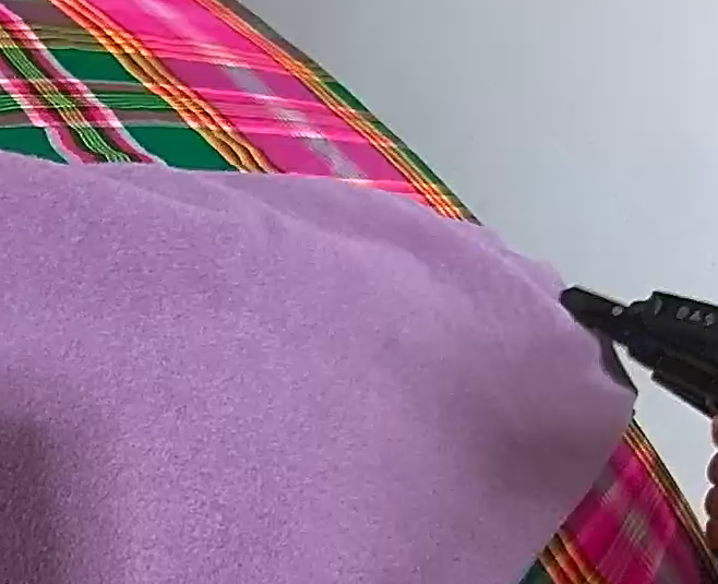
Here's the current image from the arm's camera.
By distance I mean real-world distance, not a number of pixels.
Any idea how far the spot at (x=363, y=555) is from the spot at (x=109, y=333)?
The straight-line distance between the spot at (x=363, y=555) and the spot at (x=109, y=333) is 8.2 centimeters.
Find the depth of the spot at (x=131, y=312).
Measured from the camera, the spot at (x=131, y=312) is 15.6 centimeters away.
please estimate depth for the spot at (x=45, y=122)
The distance between the camera and the spot at (x=45, y=122) comes out to 23.3 centimeters.
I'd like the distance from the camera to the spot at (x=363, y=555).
The camera sees the spot at (x=363, y=555) at a depth of 15.7 centimeters.
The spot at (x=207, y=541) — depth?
The range from the camera to the spot at (x=207, y=541) is 13.0 centimeters.
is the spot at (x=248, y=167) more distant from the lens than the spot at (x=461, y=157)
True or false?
false
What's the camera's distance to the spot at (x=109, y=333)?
In camera coordinates, the spot at (x=109, y=333) has a depth of 14.9 centimeters.
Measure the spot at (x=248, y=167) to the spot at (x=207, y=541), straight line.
The Euclidean distance from the spot at (x=248, y=167) to the spot at (x=207, y=541) measures 19.2 centimeters.
